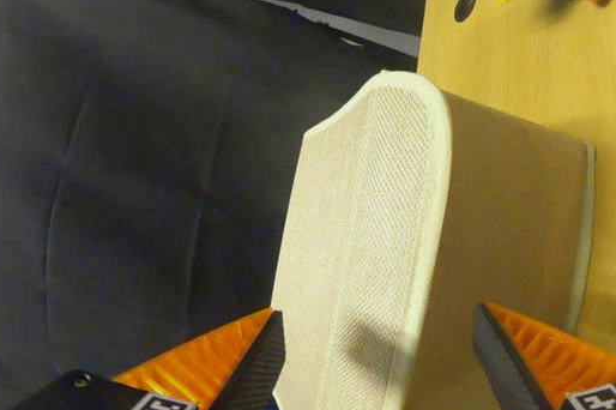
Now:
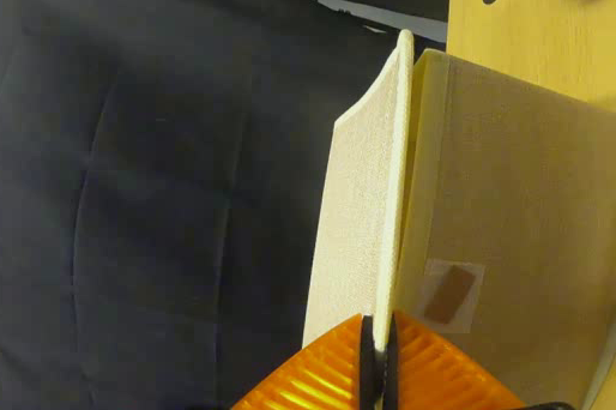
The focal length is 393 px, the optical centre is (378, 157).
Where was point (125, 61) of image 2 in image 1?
[106, 63]
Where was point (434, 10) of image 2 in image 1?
[409, 25]
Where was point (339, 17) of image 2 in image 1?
[317, 29]
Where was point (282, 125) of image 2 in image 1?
[255, 133]
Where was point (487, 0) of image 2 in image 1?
[458, 18]
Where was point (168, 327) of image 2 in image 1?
[137, 329]
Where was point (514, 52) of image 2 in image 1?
[480, 69]
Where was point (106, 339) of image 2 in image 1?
[76, 339]
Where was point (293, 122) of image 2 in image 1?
[265, 132]
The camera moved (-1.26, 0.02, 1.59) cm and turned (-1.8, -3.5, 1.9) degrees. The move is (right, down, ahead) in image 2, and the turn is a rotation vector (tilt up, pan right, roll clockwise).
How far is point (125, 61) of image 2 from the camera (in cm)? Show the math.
Match in image 1: (106, 63)
Lens distortion: too large to triangulate
Estimated depth ≈ 77.9 cm
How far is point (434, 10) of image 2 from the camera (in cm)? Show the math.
Match in image 1: (409, 25)
Lens distortion: too large to triangulate
Estimated depth ≈ 88.0 cm
